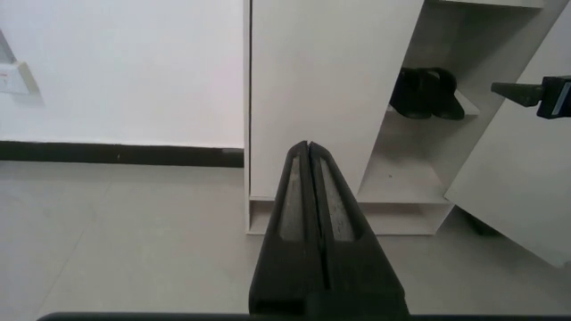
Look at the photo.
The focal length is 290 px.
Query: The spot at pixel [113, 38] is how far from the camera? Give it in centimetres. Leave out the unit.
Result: 61.8
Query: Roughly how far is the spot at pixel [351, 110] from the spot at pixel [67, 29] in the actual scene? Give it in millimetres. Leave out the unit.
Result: 611
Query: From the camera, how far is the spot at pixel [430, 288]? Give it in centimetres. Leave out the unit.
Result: 62.4
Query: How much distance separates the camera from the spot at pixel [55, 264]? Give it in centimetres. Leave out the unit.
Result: 58.6
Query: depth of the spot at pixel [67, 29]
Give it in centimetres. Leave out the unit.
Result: 60.2
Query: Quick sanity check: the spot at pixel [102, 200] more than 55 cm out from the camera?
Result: Yep.
